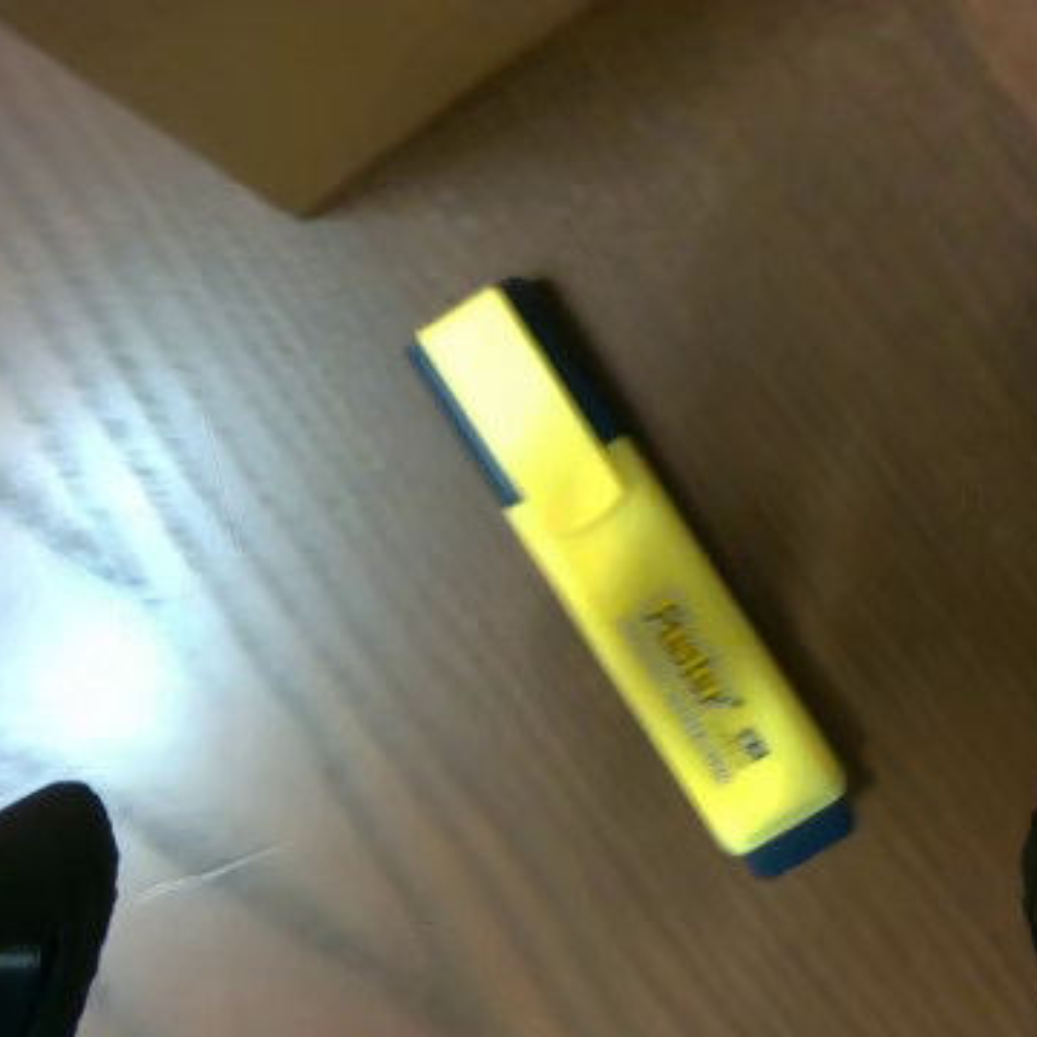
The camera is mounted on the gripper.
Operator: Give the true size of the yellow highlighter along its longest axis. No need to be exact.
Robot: 12 cm.
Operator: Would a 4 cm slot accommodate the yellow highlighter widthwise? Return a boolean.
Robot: True
